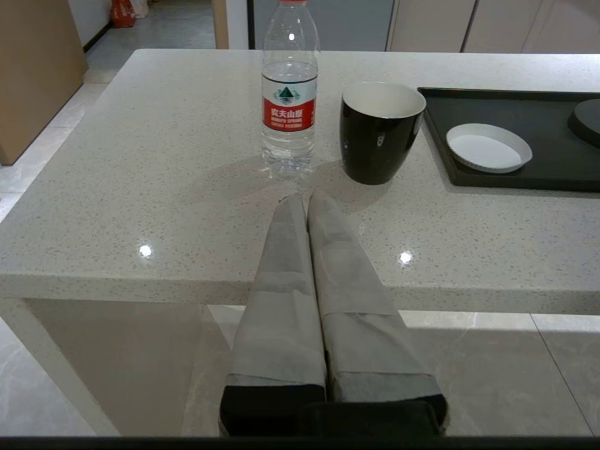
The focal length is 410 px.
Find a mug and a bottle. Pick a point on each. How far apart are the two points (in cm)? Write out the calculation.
Mug: at (390, 136), depth ~ 42.8 cm
Bottle: at (290, 49), depth ~ 40.7 cm
Offset in the image plane ~ 13.5 cm
Depth offset = 42.8 - 40.7 = 2.1 cm
Straight-line distance = sqrt(offset in the image plane**2 + depth offset**2) = sqrt(13.5**2 + 2.1**2) = 13.7 cm
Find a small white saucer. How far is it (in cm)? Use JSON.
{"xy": [488, 147], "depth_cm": 53.2}
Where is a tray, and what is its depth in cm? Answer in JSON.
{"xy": [571, 166], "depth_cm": 51.0}
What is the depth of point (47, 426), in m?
1.021
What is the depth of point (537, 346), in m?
1.186
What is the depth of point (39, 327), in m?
0.435
